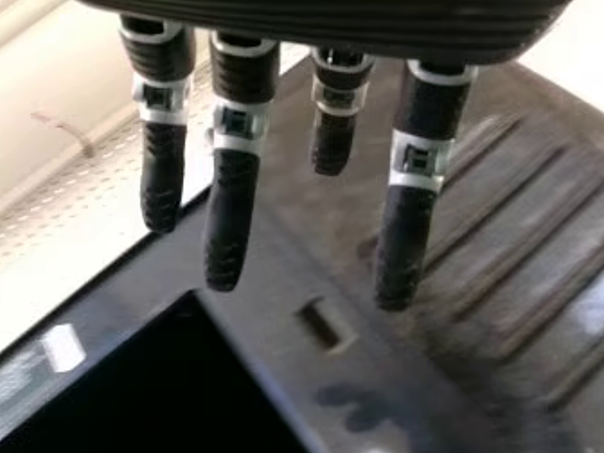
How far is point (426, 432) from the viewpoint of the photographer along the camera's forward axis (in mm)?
187

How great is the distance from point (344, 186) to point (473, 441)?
87 mm

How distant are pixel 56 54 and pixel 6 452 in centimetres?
70.3

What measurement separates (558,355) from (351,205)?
0.076 m

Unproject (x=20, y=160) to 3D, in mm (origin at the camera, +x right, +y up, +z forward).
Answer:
(-379, 87, 855)

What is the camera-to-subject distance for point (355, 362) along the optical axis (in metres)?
0.208

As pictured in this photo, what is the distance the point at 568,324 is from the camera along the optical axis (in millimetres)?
162

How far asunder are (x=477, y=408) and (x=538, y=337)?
2.4cm

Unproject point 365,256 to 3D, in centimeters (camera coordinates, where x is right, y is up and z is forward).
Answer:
(1.8, -0.9, 19.3)

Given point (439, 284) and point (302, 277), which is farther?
point (302, 277)

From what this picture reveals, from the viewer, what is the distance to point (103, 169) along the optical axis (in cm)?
83.3

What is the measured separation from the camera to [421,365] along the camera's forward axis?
17.0 centimetres

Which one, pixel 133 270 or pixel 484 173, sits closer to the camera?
pixel 484 173

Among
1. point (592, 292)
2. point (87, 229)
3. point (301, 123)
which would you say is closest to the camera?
point (592, 292)

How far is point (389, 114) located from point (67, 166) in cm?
73.4

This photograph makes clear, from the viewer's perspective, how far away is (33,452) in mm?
237

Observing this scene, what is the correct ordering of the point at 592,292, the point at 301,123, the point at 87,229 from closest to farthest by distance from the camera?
the point at 592,292
the point at 301,123
the point at 87,229

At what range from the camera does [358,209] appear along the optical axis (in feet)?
0.660

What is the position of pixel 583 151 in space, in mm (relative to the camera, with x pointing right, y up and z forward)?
(84, 22, 189)

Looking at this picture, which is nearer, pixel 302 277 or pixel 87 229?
pixel 302 277

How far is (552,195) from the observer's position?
0.604 feet

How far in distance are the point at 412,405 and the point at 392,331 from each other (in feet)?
0.099

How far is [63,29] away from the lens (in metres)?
0.819
